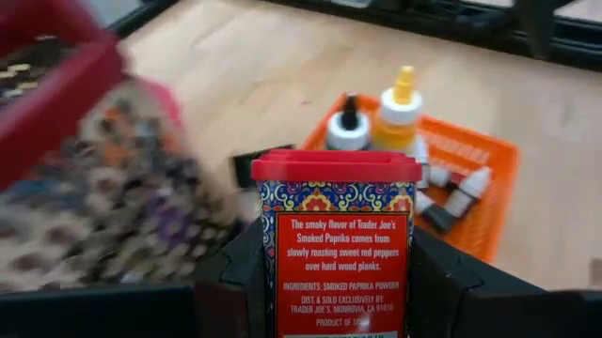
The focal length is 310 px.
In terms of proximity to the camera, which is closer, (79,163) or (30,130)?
(30,130)

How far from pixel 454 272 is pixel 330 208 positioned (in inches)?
1.18

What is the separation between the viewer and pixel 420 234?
0.283 ft

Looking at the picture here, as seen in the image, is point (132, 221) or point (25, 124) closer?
point (25, 124)

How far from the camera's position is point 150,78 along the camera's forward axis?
0.42 m

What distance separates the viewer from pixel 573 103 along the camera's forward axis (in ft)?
1.10

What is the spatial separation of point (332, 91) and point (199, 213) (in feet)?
0.79

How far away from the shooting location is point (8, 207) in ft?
0.33

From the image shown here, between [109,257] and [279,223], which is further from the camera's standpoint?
[109,257]

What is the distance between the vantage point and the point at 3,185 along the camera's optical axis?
9.5 cm

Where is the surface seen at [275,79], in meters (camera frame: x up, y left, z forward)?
(0.121, 0.037, 0.395)

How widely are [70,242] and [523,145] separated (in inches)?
14.67

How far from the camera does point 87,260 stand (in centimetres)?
13.1

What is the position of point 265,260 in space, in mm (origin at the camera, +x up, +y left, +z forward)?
(-22, 9, 75)

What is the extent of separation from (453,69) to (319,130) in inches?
9.30

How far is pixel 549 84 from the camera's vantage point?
0.35 metres

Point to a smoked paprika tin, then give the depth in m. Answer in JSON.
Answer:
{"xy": [334, 246], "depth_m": 0.074}

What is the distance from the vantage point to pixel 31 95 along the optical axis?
0.10 meters
